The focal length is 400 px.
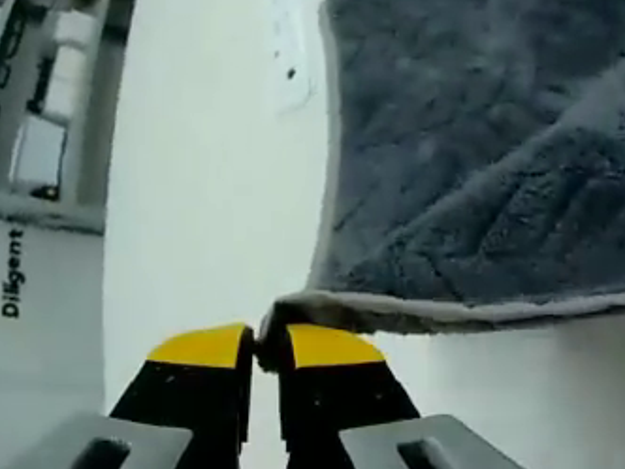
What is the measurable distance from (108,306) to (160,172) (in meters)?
0.34

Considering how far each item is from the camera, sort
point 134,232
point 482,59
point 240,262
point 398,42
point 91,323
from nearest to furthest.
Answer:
point 482,59, point 398,42, point 240,262, point 134,232, point 91,323

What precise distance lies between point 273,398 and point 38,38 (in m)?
2.98

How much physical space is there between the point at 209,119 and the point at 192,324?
0.24 meters

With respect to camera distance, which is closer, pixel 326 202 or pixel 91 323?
pixel 326 202

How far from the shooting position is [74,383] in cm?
202.1

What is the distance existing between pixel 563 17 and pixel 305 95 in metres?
0.22

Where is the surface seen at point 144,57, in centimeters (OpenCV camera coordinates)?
(-33.9, -34.9, 69.6)

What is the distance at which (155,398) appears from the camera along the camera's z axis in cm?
7.5

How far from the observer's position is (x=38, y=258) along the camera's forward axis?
198.4 cm

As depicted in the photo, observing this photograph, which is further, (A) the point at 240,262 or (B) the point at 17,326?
(B) the point at 17,326

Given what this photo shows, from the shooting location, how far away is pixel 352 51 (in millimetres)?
253

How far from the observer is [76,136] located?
185.7 centimetres

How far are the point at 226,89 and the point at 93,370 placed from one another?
2.34 m

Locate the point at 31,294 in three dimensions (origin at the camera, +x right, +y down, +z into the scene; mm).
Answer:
(-1617, 448, 1927)

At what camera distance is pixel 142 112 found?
650 mm

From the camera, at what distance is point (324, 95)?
0.986ft

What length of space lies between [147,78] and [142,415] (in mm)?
720

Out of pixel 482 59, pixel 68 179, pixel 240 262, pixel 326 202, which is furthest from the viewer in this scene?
pixel 68 179

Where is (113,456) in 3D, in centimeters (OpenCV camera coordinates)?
(-3.4, 4.3, 5.9)

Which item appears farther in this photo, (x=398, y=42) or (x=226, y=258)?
(x=226, y=258)

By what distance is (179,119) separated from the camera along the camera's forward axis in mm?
509

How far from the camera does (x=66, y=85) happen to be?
193.4cm
